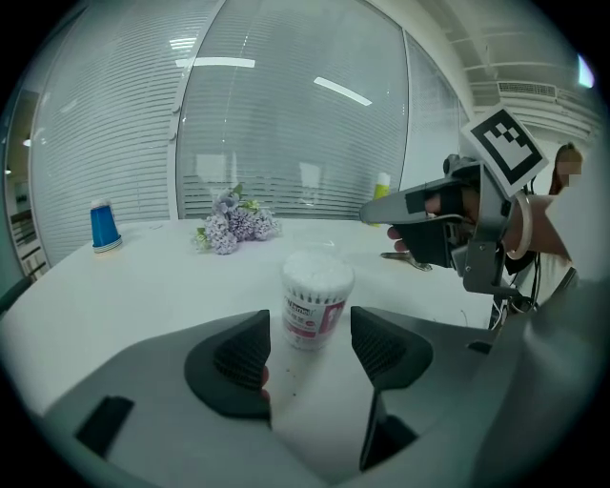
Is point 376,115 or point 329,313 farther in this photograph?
point 376,115

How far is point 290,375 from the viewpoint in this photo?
0.090m

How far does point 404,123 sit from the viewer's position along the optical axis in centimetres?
59.7

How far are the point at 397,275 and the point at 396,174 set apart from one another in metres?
0.742

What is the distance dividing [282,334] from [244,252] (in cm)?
18.4

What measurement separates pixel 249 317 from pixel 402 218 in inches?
5.69

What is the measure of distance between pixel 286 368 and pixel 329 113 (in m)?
0.728

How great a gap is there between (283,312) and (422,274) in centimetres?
29.1

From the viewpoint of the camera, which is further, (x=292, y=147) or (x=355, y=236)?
(x=292, y=147)

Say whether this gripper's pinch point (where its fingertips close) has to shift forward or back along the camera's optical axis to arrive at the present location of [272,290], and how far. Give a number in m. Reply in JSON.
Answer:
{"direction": "forward", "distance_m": 0.072}

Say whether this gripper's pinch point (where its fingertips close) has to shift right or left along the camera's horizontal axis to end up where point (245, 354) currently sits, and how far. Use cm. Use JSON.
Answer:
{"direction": "left", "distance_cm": 3.7}

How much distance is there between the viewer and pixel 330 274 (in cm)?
9.5

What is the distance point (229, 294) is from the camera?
6.36 inches

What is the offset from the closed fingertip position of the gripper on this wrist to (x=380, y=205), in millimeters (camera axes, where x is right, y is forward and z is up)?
(69, 27, 91)

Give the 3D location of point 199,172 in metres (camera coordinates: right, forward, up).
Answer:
(-0.359, 0.394, 0.232)

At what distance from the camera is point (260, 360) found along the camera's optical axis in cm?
6.8

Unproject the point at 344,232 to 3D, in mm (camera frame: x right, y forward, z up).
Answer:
(124, 457, 31)

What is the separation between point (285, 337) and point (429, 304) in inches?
8.26

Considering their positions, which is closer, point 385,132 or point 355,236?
point 355,236

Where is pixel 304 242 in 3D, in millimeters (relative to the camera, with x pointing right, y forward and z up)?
(-4, 342, -2)

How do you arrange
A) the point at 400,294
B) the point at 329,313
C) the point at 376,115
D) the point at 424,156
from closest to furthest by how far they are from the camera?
1. the point at 329,313
2. the point at 400,294
3. the point at 376,115
4. the point at 424,156

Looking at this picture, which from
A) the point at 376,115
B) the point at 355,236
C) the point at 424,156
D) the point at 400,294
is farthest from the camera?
the point at 424,156

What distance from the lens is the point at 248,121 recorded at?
15.19 inches

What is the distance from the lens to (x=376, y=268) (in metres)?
0.260

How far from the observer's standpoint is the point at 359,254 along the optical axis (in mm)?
308

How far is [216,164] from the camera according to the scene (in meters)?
0.407

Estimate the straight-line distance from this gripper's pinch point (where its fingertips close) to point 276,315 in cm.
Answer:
6.0
